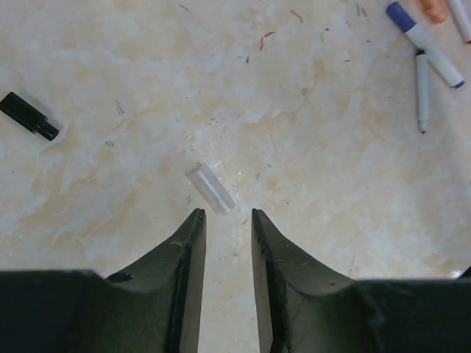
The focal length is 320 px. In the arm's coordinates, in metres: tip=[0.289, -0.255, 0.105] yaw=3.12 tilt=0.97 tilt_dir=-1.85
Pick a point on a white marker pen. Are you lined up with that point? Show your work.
White marker pen: at (412, 29)
Where the gripper would land if it went straight down: (183, 209)
Gap right in the picture ≈ 0.227 m
Gap up in the picture ≈ 0.176 m
Picture right, in the arm's axes = (cos(yaw), sin(yaw)) = (cos(3.12), sin(3.12)) = (-1.000, 0.022)
Picture up, in the arm's axes = (-sin(yaw), cos(yaw)) = (-0.022, -1.000)
Move = gap right · picture right + gap up · picture up = 0.227 · (-1.000, 0.022) + 0.176 · (-0.022, -1.000) = (-0.231, -0.171) m
New position = tip + move = (0.289, -0.255) + (-0.231, -0.171) = (0.058, -0.426) m
Length of the move = √((-0.231)² + (-0.171)²) = 0.287 m
Lined up (within 0.02 m)? 0.287 ≥ 0.02, so no
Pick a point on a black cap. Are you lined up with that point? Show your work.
Black cap: at (13, 106)
Where the gripper would land if it went straight down: (183, 209)
Gap right in the picture ≈ -0.106 m
Gap up in the picture ≈ 0.062 m
Picture right, in the arm's axes = (cos(yaw), sin(yaw)) = (cos(3.12), sin(3.12)) = (-1.000, 0.022)
Picture up, in the arm's axes = (-sin(yaw), cos(yaw)) = (-0.022, -1.000)
Move = gap right · picture right + gap up · picture up = -0.106 · (-1.000, 0.022) + 0.062 · (-0.022, -1.000) = (0.105, -0.064) m
New position = tip + move = (0.289, -0.255) + (0.105, -0.064) = (0.394, -0.319) m
Length of the move = √(0.105² + (-0.064)²) = 0.123 m
Lined up (within 0.02 m)? 0.123 ≥ 0.02, so no
